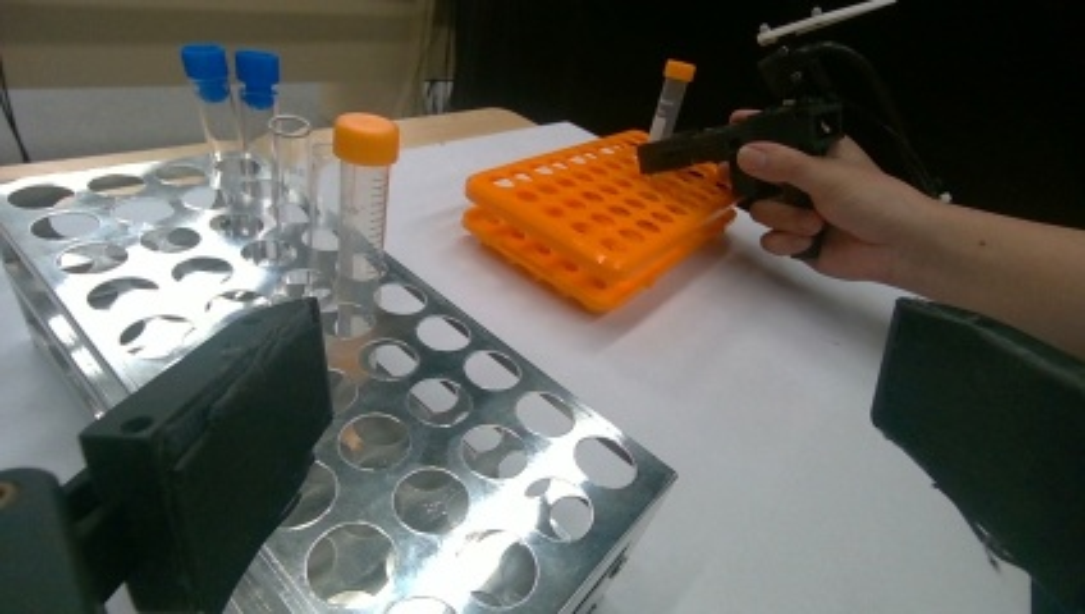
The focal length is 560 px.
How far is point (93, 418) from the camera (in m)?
0.216
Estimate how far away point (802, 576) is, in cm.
23.5
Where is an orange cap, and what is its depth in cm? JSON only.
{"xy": [367, 134], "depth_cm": 17.4}
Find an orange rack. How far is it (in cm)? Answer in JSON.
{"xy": [589, 223], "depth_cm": 34.5}
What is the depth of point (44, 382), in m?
0.223
